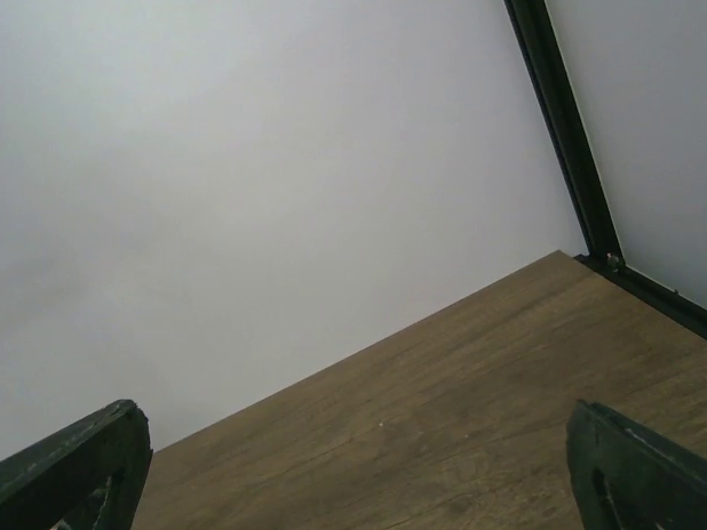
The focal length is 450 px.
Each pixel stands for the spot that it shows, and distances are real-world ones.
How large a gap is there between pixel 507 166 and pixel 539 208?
75 millimetres

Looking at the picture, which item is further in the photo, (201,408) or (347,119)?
(201,408)

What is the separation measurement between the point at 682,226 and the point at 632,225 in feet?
0.306

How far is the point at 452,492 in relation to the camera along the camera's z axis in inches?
14.51

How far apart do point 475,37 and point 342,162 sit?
0.690 ft

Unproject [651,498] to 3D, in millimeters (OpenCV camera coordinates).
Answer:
(46, 36, 68)

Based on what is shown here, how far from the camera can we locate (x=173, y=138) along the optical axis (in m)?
0.529

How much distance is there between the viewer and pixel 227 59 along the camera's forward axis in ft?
1.654

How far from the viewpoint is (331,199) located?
1.863 feet

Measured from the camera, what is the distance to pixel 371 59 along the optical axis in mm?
516

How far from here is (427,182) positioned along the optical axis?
0.569m

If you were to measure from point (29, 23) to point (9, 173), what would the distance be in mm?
171

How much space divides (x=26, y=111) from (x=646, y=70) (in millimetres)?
642

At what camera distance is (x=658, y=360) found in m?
0.380

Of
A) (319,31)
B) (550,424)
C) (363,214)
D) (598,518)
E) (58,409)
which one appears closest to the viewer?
(598,518)

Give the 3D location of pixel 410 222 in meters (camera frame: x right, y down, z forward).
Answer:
(0.074, -0.056, 0.585)

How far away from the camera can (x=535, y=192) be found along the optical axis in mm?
583

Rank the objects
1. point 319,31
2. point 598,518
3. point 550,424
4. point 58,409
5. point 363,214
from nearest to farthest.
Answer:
1. point 598,518
2. point 550,424
3. point 319,31
4. point 363,214
5. point 58,409

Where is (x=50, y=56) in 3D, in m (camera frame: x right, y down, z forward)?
(-0.336, -0.232, 0.491)

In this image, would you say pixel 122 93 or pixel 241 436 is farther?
pixel 241 436

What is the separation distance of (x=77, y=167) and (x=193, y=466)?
0.410m

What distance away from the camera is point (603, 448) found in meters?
0.081

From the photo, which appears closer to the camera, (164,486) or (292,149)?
(292,149)
